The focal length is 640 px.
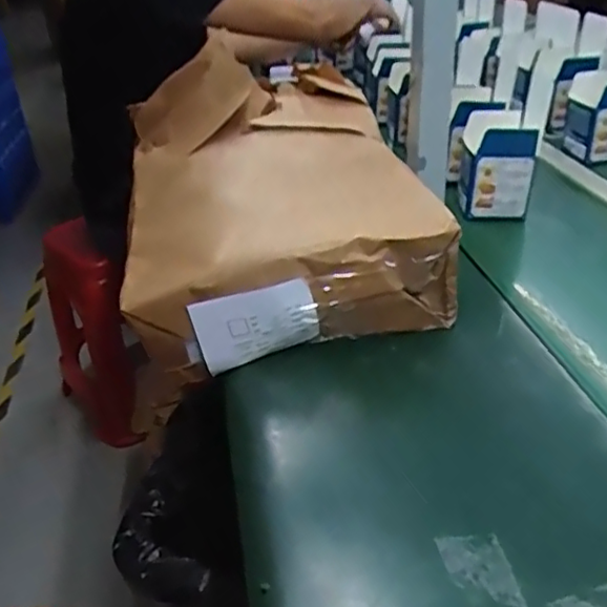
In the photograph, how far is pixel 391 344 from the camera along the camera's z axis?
631 millimetres

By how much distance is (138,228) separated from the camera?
703 millimetres

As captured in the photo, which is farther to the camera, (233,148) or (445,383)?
(233,148)

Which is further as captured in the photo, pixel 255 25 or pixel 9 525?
pixel 9 525

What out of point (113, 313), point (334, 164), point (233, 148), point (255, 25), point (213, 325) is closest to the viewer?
point (213, 325)

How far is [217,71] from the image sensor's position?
811 mm

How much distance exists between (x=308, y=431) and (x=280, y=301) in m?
0.119

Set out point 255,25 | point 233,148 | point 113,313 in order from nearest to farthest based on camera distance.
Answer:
1. point 233,148
2. point 255,25
3. point 113,313

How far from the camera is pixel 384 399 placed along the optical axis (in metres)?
0.604

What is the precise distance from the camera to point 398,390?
608 millimetres

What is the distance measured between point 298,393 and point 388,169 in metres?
0.254

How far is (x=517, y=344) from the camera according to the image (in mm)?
619

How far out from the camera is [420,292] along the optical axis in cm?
61.7

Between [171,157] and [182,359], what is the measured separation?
0.959ft

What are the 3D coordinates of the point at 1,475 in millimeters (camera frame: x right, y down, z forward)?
(-638, 363, 1357)

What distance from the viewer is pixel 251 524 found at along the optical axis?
1.548 feet

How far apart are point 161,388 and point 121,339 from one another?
1.444 feet

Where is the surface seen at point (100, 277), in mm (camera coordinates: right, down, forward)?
(-438, -55, 1383)

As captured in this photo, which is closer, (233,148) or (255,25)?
(233,148)

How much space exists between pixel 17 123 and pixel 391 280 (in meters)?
1.835

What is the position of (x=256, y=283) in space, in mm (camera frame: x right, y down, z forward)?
(-42, -19, 582)

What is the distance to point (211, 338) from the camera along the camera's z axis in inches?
23.48

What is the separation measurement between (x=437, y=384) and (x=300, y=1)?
70.4 cm
